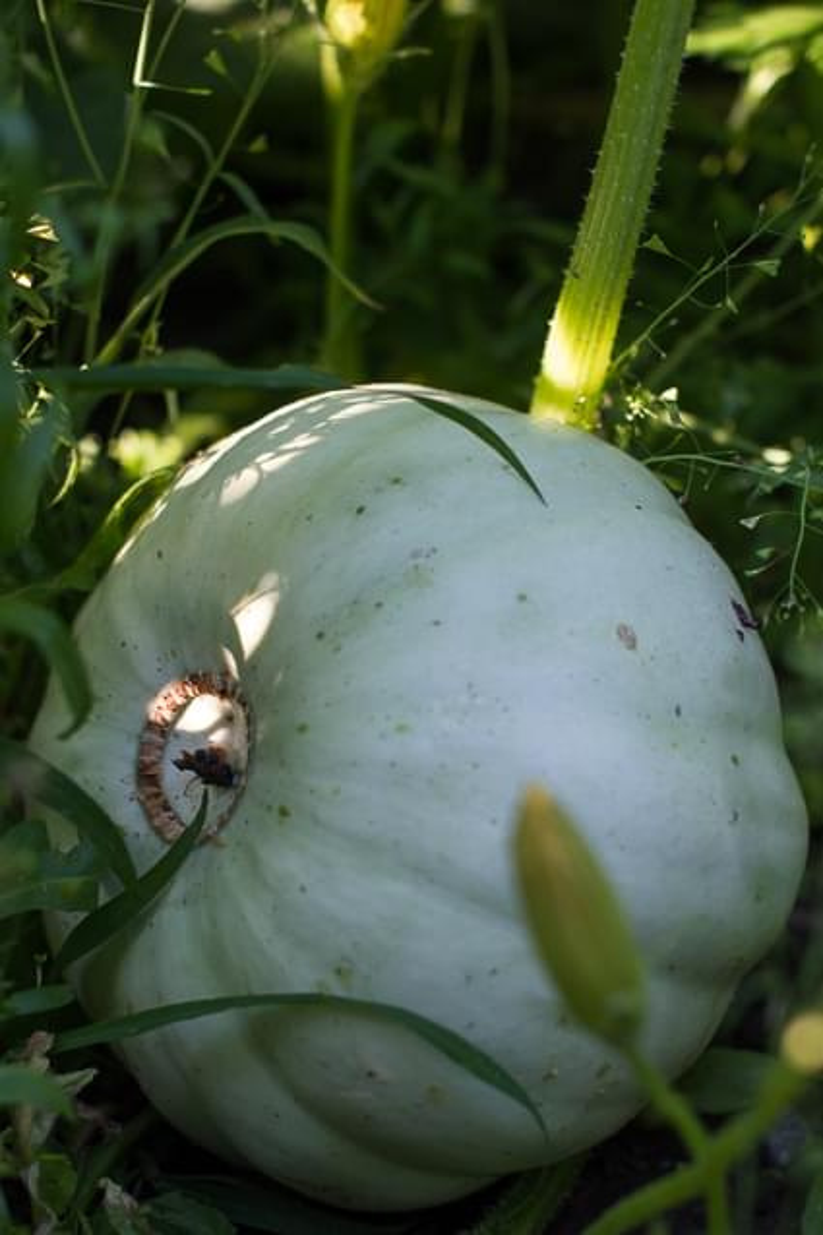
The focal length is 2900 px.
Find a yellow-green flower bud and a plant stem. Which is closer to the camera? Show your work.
Yellow-green flower bud: at (578, 922), depth ≈ 62.6 cm
Plant stem: at (341, 237), depth ≈ 111.8 cm
Depths: 62.6 < 111.8
Answer: yellow-green flower bud
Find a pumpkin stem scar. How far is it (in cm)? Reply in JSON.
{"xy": [198, 759], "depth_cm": 86.7}
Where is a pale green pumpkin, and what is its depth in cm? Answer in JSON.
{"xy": [423, 783], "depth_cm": 82.6}
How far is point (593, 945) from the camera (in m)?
0.63
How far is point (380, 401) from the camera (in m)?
0.92
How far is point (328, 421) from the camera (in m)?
0.91
